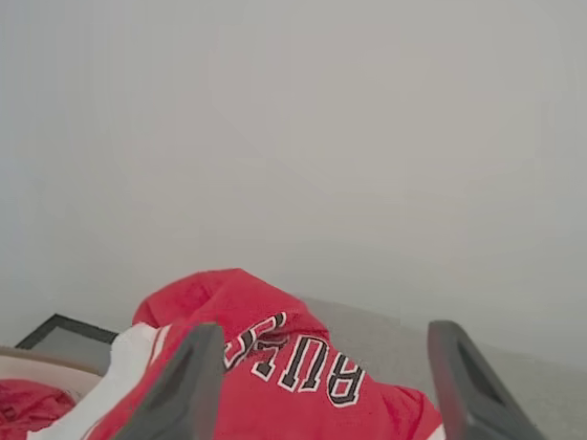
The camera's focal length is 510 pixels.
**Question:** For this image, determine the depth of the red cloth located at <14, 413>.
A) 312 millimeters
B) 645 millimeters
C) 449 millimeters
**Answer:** B

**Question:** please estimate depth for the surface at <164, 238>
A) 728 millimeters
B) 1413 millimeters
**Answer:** A

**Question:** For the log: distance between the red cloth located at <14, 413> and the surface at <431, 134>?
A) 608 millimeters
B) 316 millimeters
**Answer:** A

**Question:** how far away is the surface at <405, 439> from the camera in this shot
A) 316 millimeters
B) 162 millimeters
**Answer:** A

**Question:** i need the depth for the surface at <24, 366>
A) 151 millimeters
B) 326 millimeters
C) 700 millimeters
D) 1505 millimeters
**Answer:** C

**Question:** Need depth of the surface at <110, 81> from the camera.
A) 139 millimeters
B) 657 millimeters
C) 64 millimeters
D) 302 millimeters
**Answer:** B

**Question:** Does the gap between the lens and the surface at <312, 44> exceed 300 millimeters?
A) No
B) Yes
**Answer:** B

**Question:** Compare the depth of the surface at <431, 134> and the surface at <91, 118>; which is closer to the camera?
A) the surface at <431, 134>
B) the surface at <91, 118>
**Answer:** A

